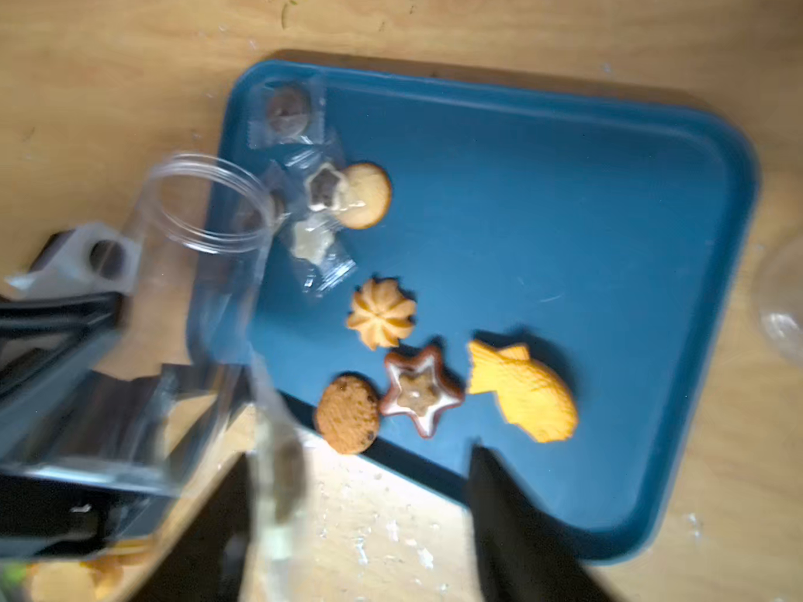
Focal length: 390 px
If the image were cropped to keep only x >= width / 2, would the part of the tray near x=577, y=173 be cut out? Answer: no
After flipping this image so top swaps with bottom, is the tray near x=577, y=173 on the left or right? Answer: right
